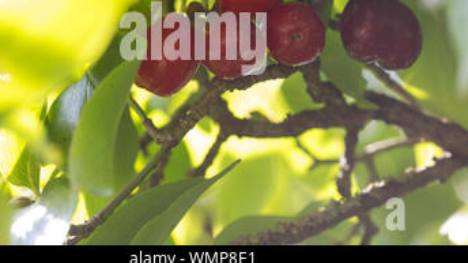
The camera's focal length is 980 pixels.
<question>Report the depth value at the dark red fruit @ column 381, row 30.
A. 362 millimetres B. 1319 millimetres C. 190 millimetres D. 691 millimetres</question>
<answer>C</answer>
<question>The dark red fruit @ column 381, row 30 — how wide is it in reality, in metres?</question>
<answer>0.017 metres</answer>
